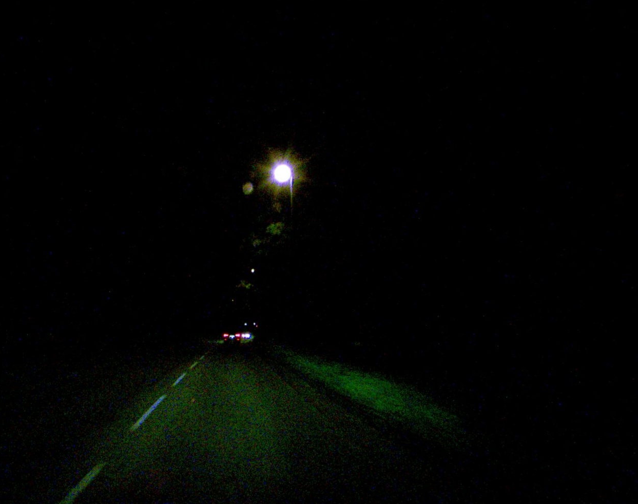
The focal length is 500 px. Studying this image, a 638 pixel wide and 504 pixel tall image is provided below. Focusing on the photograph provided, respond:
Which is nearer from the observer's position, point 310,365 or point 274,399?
point 274,399

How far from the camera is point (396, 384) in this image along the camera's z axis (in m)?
7.87

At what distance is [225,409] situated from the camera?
29.5 feet

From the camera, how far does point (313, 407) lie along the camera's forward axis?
9472mm

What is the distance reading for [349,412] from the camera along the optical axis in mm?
8827

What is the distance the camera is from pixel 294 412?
8.67 metres

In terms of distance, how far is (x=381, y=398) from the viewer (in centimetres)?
784

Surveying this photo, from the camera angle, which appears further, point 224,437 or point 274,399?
point 274,399

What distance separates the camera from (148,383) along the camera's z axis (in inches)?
513

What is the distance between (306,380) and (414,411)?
7.69 metres

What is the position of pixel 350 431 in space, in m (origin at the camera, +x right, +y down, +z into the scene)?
(0.49, 2.56, 7.16)

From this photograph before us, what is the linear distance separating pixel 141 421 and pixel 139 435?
113 centimetres

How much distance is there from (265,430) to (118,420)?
2506mm

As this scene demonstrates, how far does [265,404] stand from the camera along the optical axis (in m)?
9.84

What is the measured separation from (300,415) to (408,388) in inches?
85.3

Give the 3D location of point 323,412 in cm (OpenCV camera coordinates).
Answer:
(12, 282, 879)

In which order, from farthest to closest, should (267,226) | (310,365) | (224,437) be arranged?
(267,226), (310,365), (224,437)

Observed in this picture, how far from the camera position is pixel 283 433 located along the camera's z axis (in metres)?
6.89

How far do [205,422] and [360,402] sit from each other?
2.86 metres

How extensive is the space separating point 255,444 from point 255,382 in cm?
765

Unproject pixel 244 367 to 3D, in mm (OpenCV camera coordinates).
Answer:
(-2799, 4345, 18747)

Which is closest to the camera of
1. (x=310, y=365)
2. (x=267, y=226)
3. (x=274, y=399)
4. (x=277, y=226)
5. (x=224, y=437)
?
(x=224, y=437)
